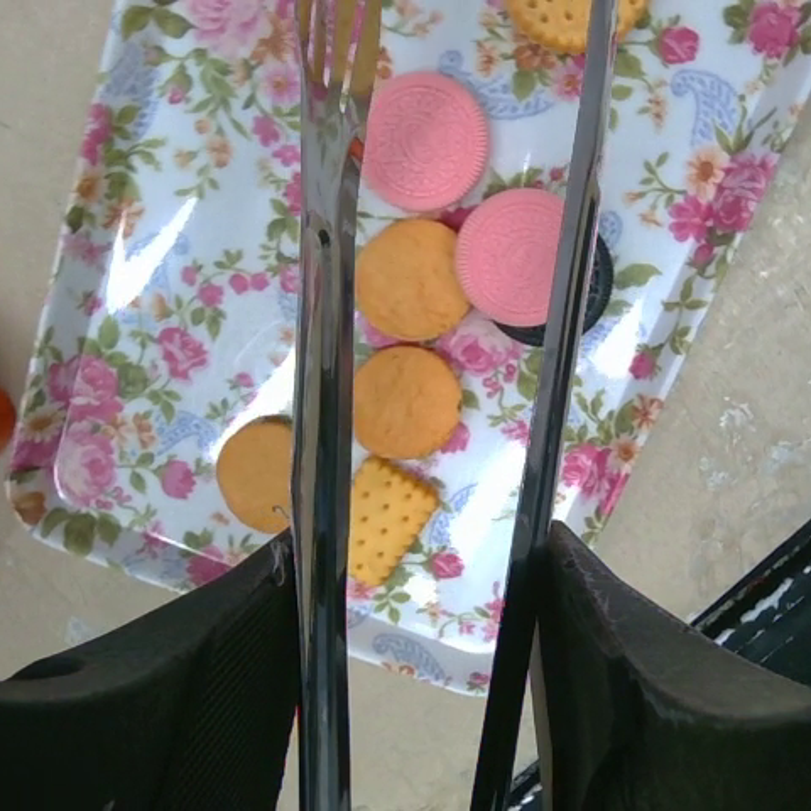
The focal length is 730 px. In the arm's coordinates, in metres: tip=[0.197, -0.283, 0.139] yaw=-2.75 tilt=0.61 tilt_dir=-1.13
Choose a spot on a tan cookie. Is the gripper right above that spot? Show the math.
Tan cookie: pixel (406, 384)
Going straight down, the gripper lands at: (461, 410)
Error right in the picture ≈ -0.020 m
Error up in the picture ≈ 0.009 m
Picture right, in the arm's axes = (cos(yaw), sin(yaw)) = (cos(-2.75), sin(-2.75)) = (-0.924, -0.382)
Picture up, in the arm's axes = (-sin(yaw), cos(yaw)) = (0.382, -0.924)
Move = error right * picture right + error up * picture up = -0.020 * (-0.924, -0.382) + 0.009 * (0.382, -0.924) = (0.022, -0.001) m
Target = tip + move = (0.197, -0.283) + (0.022, -0.001) = (0.219, -0.284) m
Length of the move = sqrt(0.022^2 + (-0.001)^2) = 0.022 m
Lined up (within 0.02 m)? 0.022 >= 0.02, so no
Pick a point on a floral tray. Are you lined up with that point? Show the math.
Floral tray: pixel (161, 364)
Going straight down, the gripper lands at: (461, 410)
Error right in the picture ≈ -0.112 m
Error up in the picture ≈ 0.015 m
Picture right, in the arm's axes = (cos(yaw), sin(yaw)) = (cos(-2.75), sin(-2.75)) = (-0.924, -0.382)
Picture up, in the arm's axes = (-sin(yaw), cos(yaw)) = (0.382, -0.924)
Move = error right * picture right + error up * picture up = -0.112 * (-0.924, -0.382) + 0.015 * (0.382, -0.924) = (0.109, 0.029) m
Target = tip + move = (0.197, -0.283) + (0.109, 0.029) = (0.306, -0.254) m
Length of the move = sqrt(0.109^2 + 0.029^2) = 0.113 m
Lined up (within 0.02 m)? 0.113 >= 0.02, so no
